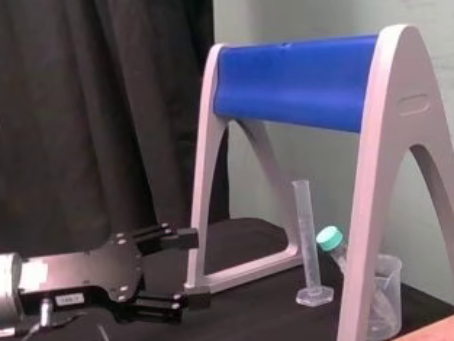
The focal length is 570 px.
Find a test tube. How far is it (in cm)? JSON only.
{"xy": [314, 295], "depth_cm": 62.1}
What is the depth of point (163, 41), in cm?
95.8
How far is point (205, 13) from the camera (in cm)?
119.8
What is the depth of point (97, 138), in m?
1.105
